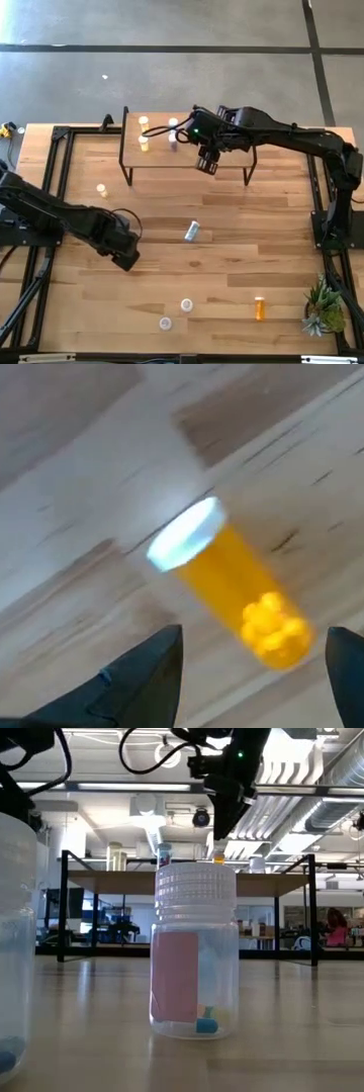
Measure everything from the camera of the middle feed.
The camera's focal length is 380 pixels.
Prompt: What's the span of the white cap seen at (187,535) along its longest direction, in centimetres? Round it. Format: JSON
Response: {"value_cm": 3}

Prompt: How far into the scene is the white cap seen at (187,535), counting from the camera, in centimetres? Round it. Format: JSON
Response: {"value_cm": 13}

